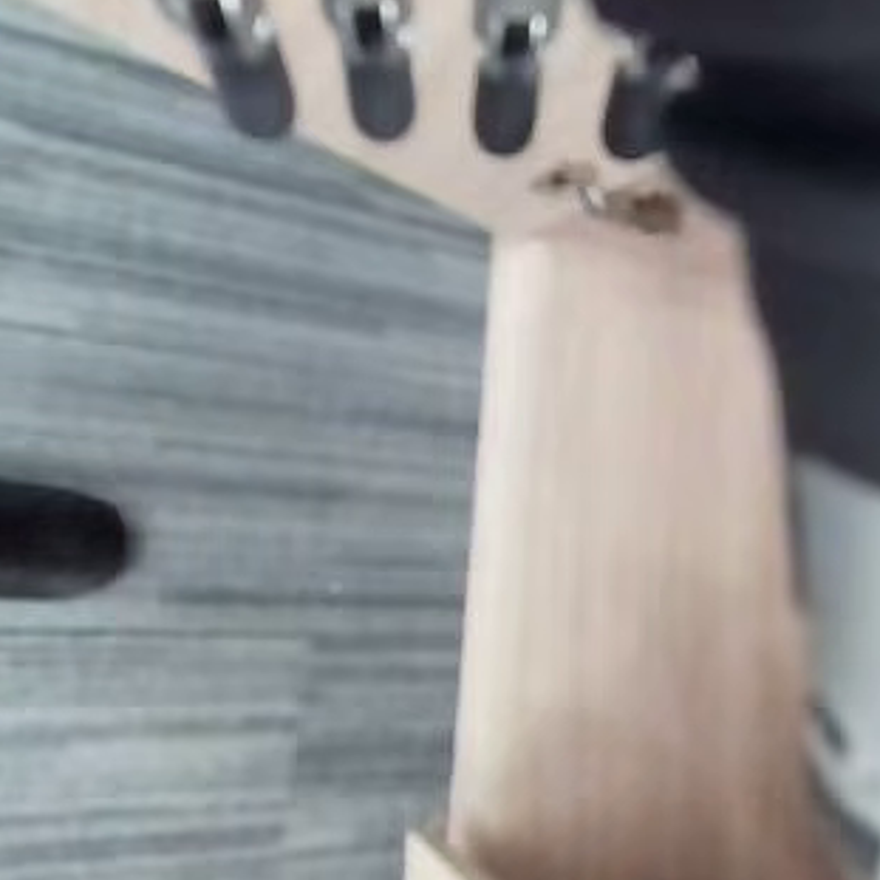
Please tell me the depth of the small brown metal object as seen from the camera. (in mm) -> 571 mm
